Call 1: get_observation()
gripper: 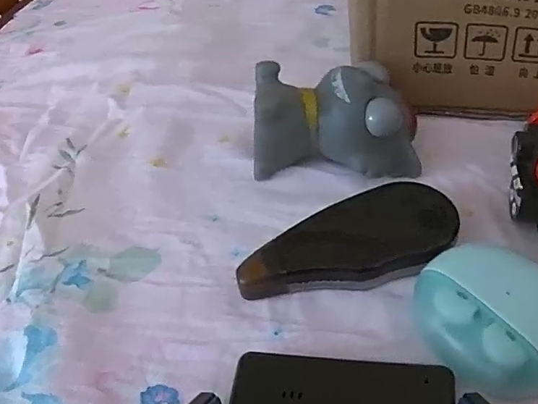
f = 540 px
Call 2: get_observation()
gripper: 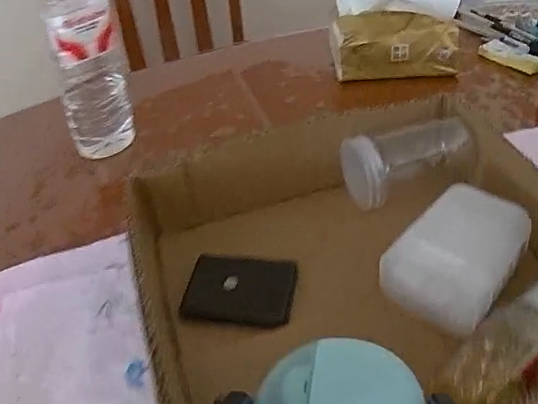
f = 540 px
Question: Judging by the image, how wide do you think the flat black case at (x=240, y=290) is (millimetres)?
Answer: 68

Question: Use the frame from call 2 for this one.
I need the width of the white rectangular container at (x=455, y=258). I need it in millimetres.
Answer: 65

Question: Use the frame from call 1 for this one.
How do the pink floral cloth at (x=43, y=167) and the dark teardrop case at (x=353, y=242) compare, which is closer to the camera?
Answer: dark teardrop case

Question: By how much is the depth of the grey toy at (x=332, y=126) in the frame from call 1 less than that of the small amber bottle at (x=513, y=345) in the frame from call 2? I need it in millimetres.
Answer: 53

